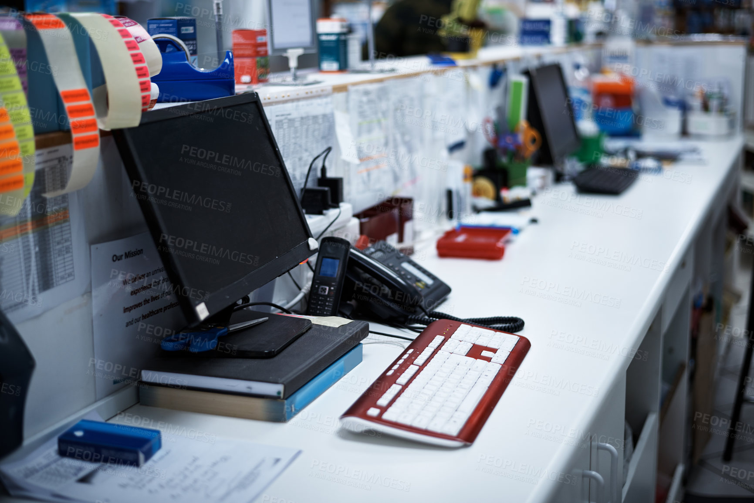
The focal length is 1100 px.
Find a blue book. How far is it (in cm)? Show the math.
Pixel: (250, 401)
Edges: (142, 404), (360, 362)
Apparent size = √((360 − 142)² + (404 − 362)²) = 222 px
Actual size ≈ 29.9 cm
Depth = focal length × actual size / apparent size = 1100 × 29.9 / 222 = 148.2 cm
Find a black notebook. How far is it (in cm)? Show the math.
Pixel: (259, 369)
Edges: (142, 380), (368, 332)
Apparent size = √((368 − 142)² + (380 − 332)²) = 231 px
Actual size ≈ 31.3 cm
Depth = focal length × actual size / apparent size = 1100 × 31.3 / 231 = 149.0 cm
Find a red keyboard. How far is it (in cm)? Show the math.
Pixel: (441, 384)
Edges: (352, 430), (527, 339)
Apparent size = √((527 − 352)² + (430 − 339)²) = 197 px
Actual size ≈ 26.8 cm
Depth = focal length × actual size / apparent size = 1100 × 26.8 / 197 = 149.6 cm
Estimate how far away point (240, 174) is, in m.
1.579
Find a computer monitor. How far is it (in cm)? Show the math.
Pixel: (215, 199)
Edges: (181, 106), (246, 294)
Apparent size = √((246 − 181)² + (294 − 106)²) = 199 px
Actual size ≈ 27.2 cm
Depth = focal length × actual size / apparent size = 1100 × 27.2 / 199 = 150.4 cm
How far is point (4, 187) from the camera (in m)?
1.260
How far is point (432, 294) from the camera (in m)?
1.867
